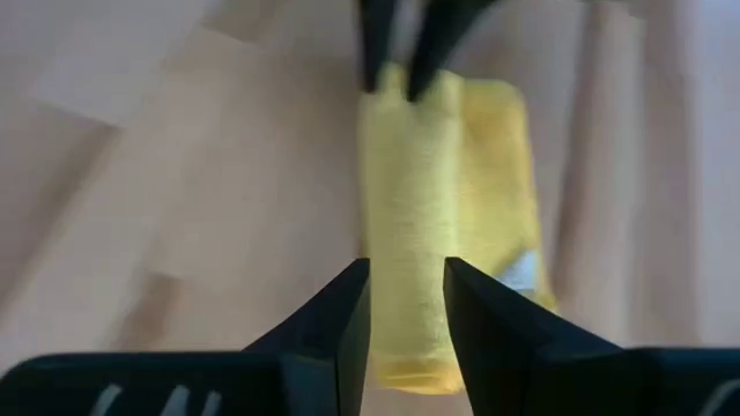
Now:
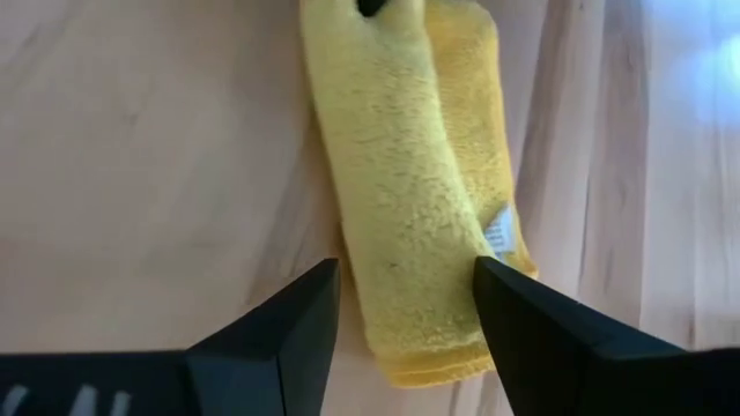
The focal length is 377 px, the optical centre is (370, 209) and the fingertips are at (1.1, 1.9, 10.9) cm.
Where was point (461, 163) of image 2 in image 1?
[488, 215]
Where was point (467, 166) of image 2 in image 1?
[495, 217]
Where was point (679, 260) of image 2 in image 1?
out of view
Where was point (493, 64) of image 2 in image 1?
[518, 130]
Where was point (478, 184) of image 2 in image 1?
[503, 231]
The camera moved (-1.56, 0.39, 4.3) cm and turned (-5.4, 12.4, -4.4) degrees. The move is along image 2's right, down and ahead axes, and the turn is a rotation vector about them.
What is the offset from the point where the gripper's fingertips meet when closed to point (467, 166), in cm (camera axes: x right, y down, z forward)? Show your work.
Same point in image 1: (495, 217)
Lens distortion: small
Without the rotation = (495, 217) rotated by (5.4, -12.4, 4.4) degrees = (410, 188)
Parallax in x = 410 - 467 = -57 px
Pixels from centre = 410 - 370 = 40 px
Depth = (focal length * move right - pixels from centre * move ahead) / parallax = (377 * (-1.56) - 40 * 4.3) / (-57) = (-588.12 - 172) / (-57) = -760.12 / (-57) = 13.3 cm
Right of the camera = (x - centre x) * depth / focal length = (467 - 370) * 13.3 / 377 = 3.4 cm
Down from the camera = (y - centre y) * depth / focal length = (166 - 209) * 13.3 / 377 = -1.5 cm
From the fingertips = (right, down, depth) - fingertips = (3.4, -1.5, 13.3) - (1.1, 1.9, 10.9) = (2.3, -3.4, 2.4) cm
Between the fingers? no
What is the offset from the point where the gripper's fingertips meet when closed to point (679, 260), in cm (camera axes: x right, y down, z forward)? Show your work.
Same point in image 1: out of view, so can't triangulate
Depth ≈ 20.9 cm
Right of the camera ≈ 17.4 cm
Down from the camera ≈ 2.9 cm
From the fingertips = (right, down, depth) - fingertips = (17.4, 2.9, 20.9) - (1.1, 1.9, 10.9) = (16.3, 1.0, 10.0) cm
Between the fingers? no
